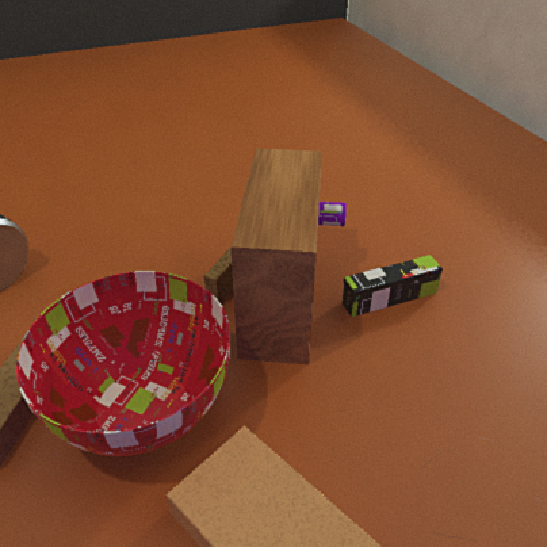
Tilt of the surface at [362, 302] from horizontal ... 90 deg
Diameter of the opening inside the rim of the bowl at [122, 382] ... 15.1 cm
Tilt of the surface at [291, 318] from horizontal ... 90 deg
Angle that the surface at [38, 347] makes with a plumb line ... 10 deg
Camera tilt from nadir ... 48 deg
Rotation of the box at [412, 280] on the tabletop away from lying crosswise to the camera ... 21 deg
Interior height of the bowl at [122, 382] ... 8.1 cm
